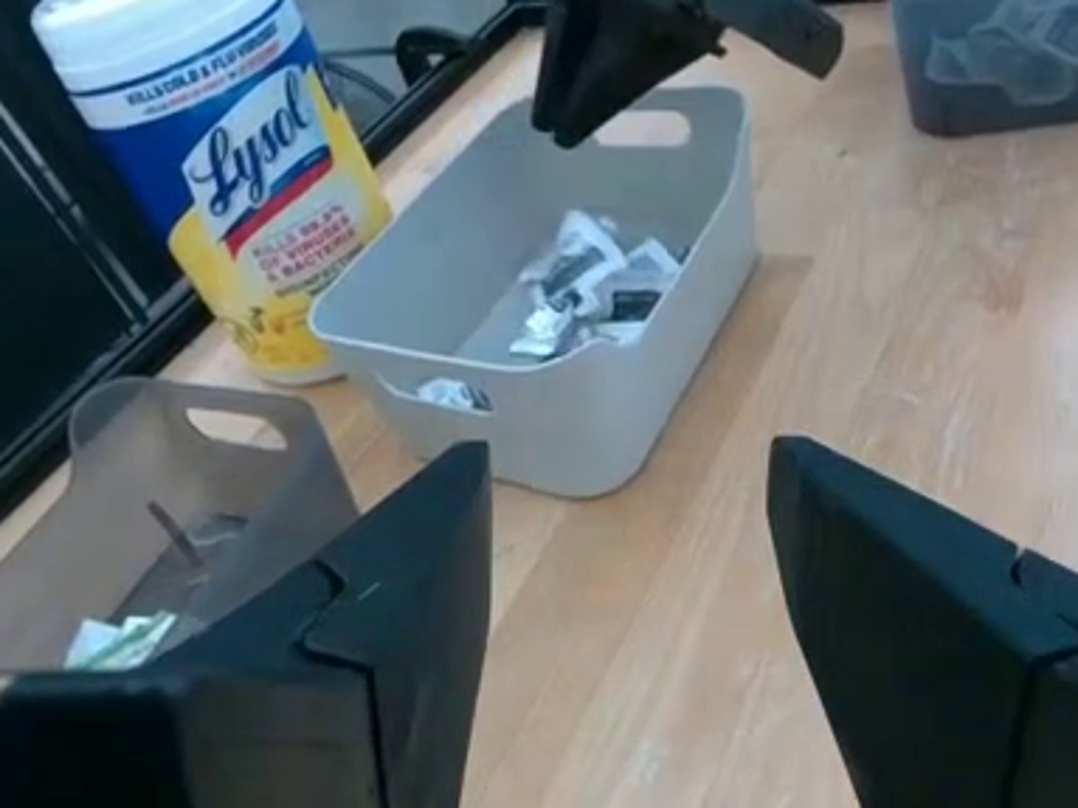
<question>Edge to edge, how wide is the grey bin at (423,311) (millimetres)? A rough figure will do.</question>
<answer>215 mm</answer>
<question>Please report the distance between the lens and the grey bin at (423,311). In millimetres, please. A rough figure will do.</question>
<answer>439 mm</answer>
